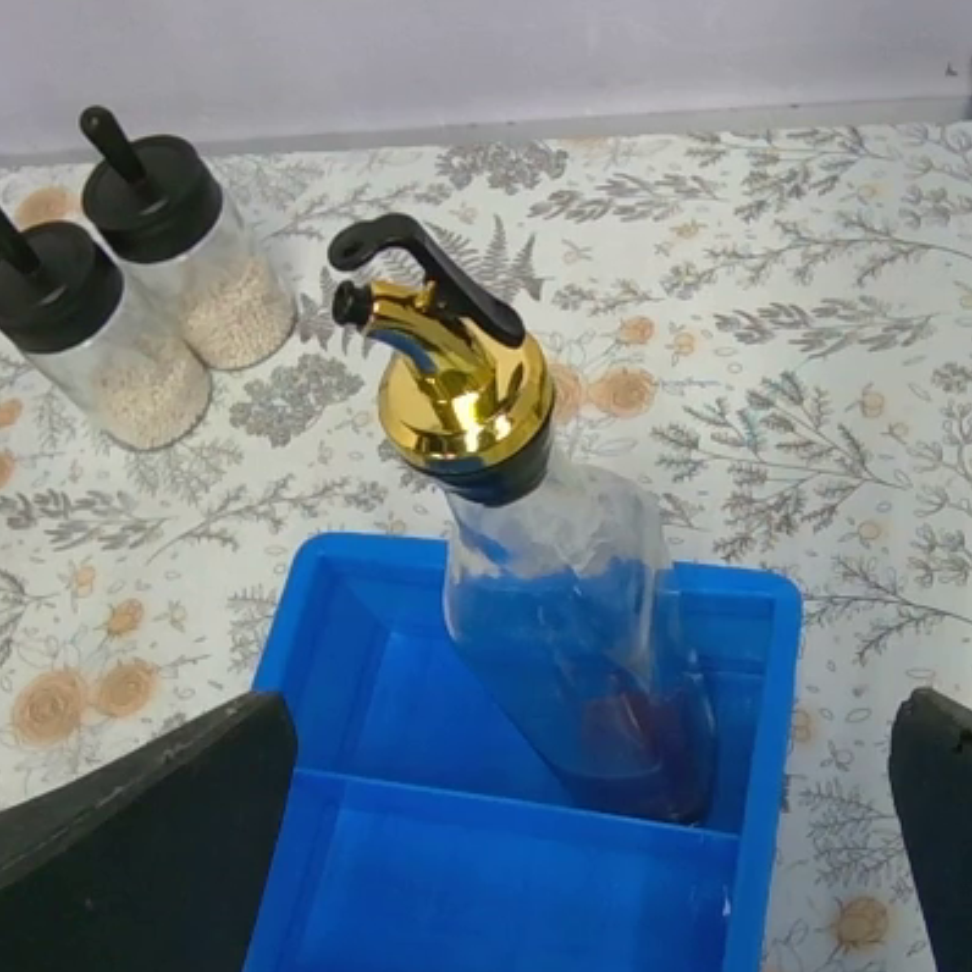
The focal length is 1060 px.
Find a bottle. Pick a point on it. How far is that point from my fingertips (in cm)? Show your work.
Where the fingertips would meet: pixel (586, 711), depth ≈ 14.9 cm
Bottle: pixel (562, 599), depth ≈ 25.7 cm
Forward = object depth - fingertip depth = 25.7 - 14.9 = 10.8 cm
Right of the fingertips ≈ -0.6 cm
Down from the fingertips ≈ -1.4 cm
Total distance = √(forward² + right² + down²) = √(10.8² + (-0.6)² + (-1.4)²) = 10.9 cm
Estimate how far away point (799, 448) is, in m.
0.495
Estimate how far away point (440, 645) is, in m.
0.478
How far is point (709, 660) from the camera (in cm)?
41.9
